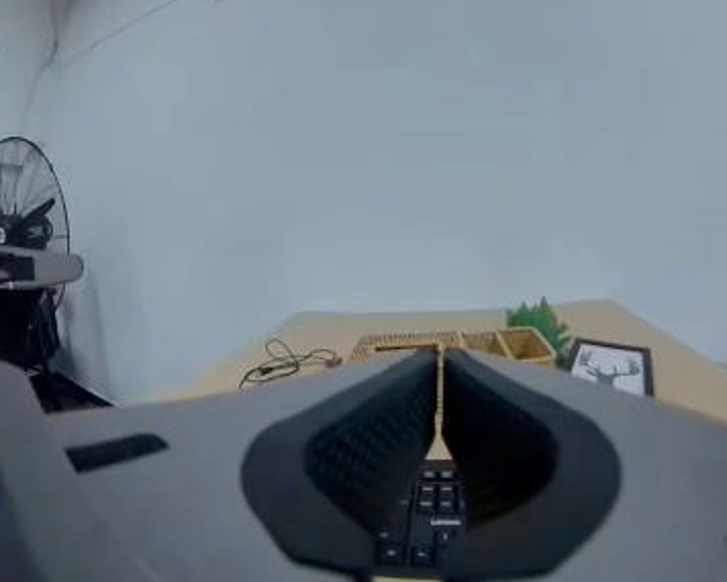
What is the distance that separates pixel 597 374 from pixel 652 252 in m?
0.588

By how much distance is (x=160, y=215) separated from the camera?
3.883ft

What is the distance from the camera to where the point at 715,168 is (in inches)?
20.60

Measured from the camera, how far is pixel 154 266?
1241 mm

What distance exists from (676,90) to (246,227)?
152.2 centimetres

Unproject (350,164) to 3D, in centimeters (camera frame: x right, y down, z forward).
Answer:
(-5.1, -37.7, 88.8)

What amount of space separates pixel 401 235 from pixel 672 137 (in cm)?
91.8

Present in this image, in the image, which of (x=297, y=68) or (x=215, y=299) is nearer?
(x=297, y=68)

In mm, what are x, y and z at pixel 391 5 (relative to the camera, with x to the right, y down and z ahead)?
(44, -921, 731)

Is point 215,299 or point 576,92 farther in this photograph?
point 215,299

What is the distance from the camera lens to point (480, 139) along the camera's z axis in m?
0.751

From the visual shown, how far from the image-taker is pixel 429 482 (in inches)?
12.97

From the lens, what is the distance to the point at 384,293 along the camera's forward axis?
939mm

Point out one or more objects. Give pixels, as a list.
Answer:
- keyboard (429, 503)

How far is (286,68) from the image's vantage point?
89.2 cm

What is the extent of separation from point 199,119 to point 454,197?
1017mm

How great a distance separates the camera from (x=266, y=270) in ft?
3.449

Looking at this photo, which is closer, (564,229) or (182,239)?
(564,229)
